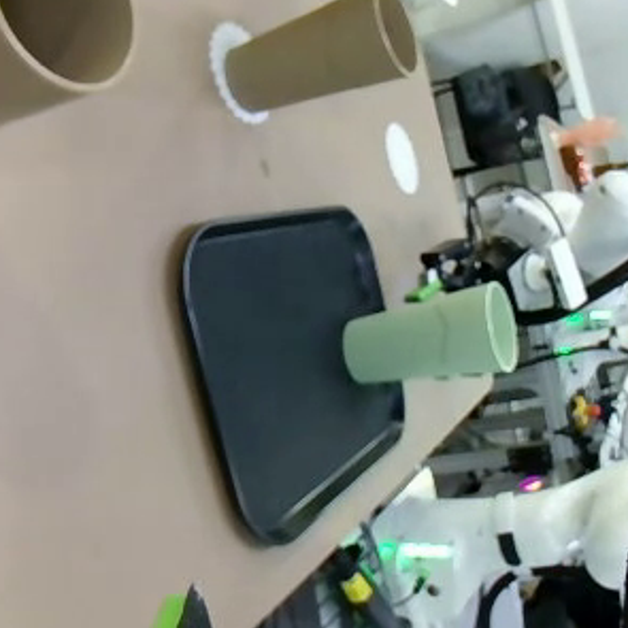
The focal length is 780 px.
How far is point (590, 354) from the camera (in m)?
2.570
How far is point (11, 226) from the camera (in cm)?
41.9
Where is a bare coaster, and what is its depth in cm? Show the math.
Position in the image: (401, 158)
Edge pixels: (393, 123), (410, 192)
Apparent span = √((410 - 393)² + (192 - 123)²) = 71 px
Actual span ≈ 9.4 cm
Depth = focal length × actual span / apparent span = 780 × 9.4 / 71 = 103.3 cm
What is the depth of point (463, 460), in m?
2.979
